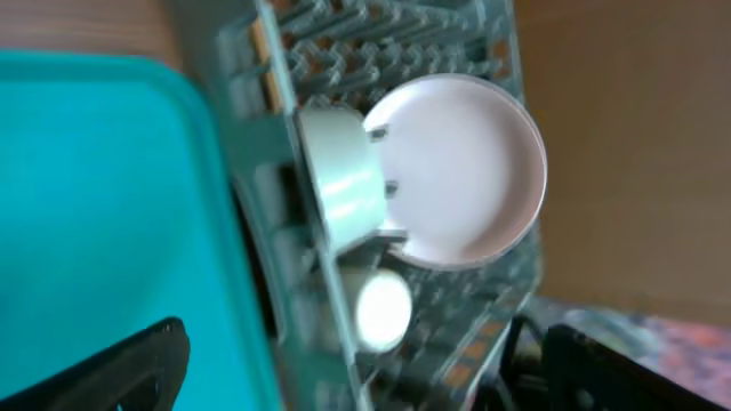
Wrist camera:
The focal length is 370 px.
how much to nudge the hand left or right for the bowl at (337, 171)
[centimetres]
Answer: 2.0 cm left
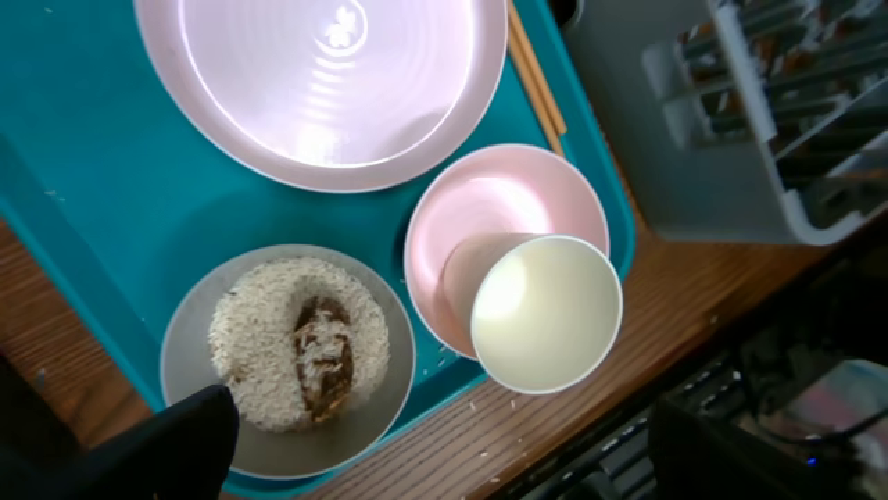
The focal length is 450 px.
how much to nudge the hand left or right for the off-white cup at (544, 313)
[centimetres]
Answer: 5.5 cm right
